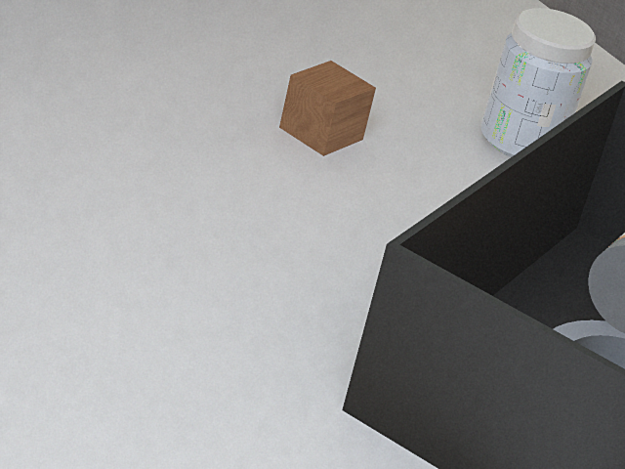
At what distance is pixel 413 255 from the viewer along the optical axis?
3.066ft

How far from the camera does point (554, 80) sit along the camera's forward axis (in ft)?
4.086

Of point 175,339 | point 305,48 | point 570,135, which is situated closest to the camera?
point 175,339

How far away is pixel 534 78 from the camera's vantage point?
1.247 m

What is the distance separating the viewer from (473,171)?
1.262 m

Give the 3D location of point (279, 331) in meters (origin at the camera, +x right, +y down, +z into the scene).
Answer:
(-0.020, 0.060, 1.055)

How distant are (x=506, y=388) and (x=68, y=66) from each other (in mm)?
493

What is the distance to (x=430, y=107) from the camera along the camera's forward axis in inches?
52.35

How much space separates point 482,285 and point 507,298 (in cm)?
3.6

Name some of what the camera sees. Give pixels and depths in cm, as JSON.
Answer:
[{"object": "block", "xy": [327, 107], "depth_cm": 122.1}]

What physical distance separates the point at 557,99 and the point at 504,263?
0.624ft

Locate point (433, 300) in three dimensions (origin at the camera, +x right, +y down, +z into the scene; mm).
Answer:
(66, 36, 935)

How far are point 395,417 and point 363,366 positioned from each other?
0.034 metres

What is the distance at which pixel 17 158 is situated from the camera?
115.7 cm

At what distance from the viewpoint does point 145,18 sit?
4.462 feet

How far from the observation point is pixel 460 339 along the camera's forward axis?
36.77 inches

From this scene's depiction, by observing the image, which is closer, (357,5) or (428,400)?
(428,400)

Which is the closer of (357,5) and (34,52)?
(34,52)
